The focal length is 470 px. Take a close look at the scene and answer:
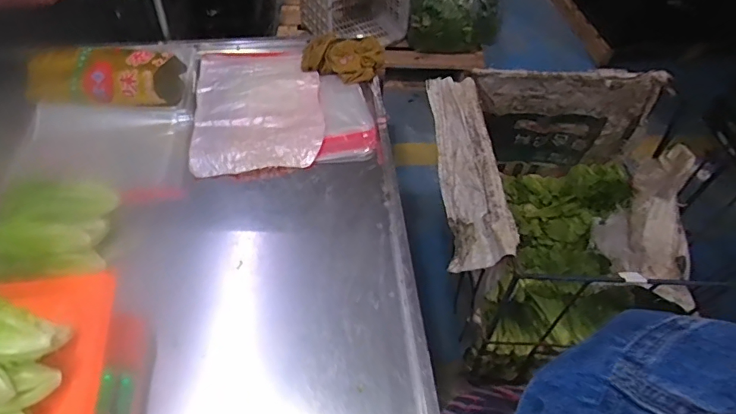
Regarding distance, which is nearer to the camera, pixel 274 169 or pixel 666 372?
pixel 666 372

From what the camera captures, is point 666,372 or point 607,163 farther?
point 607,163

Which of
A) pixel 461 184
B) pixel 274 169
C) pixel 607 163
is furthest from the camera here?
pixel 607 163

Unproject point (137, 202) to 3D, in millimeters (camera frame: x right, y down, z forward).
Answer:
(-427, -8, 836)

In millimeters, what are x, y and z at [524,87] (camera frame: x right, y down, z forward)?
(424, -330, 1328)

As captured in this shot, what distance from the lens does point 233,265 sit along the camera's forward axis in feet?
2.668

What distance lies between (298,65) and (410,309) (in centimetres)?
64.7

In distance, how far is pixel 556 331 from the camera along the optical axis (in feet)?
4.228

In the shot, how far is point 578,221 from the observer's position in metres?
1.450

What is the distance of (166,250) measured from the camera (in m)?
0.801

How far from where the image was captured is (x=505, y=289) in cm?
129.0

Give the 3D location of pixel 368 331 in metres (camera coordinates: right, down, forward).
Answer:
(-0.002, 0.194, 0.754)

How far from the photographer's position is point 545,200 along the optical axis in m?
1.517

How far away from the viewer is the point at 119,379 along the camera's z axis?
643 mm

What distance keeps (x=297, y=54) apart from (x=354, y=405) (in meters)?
0.810

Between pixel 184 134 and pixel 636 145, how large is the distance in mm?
1246

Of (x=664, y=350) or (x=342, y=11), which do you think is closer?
(x=664, y=350)

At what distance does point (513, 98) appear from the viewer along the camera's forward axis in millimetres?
1370

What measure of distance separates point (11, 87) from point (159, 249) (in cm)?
69.4

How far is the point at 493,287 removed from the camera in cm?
128.2

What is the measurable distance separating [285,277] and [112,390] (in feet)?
1.012

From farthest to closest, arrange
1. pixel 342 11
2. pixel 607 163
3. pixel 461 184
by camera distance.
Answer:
pixel 342 11 > pixel 607 163 > pixel 461 184

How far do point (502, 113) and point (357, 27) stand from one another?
997 millimetres
